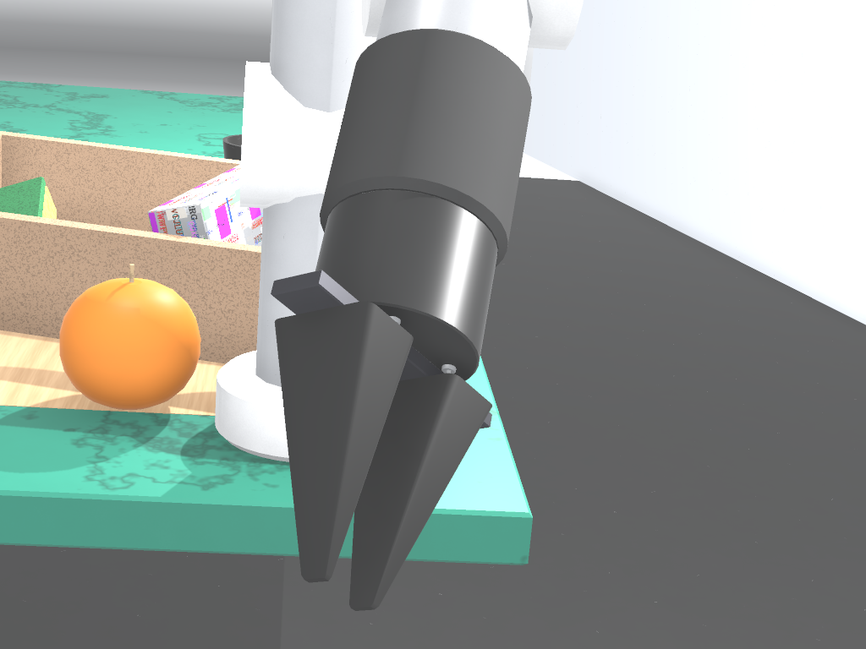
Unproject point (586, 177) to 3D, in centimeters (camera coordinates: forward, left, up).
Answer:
(549.3, -55.6, 53.5)

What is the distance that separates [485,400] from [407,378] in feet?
0.093

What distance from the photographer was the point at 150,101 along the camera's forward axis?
1867 mm

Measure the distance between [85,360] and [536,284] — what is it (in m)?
3.334

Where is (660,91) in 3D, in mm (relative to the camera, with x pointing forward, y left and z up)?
(4969, -747, 764)

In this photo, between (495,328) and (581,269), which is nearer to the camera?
(495,328)

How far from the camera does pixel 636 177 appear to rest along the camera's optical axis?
16.874ft

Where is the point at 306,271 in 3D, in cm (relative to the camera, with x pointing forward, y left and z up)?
(79.5, 6.6, 2.8)

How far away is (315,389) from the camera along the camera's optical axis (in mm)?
485

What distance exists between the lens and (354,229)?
515 millimetres

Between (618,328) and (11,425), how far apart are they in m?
3.041

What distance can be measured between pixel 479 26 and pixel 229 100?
4.594ft

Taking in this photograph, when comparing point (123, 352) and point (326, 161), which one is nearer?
point (326, 161)

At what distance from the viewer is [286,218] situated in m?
0.790

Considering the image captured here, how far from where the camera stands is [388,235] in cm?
50.8

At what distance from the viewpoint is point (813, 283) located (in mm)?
4212

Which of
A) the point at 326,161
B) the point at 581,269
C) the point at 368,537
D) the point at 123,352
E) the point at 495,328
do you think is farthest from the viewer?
the point at 581,269

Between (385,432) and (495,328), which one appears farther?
(495,328)

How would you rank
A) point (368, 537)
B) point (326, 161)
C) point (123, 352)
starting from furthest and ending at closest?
point (123, 352) > point (326, 161) > point (368, 537)

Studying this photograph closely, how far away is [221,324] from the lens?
3.101ft

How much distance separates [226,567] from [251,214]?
1423 mm

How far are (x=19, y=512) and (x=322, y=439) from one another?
32.3 cm

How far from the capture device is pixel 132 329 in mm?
824
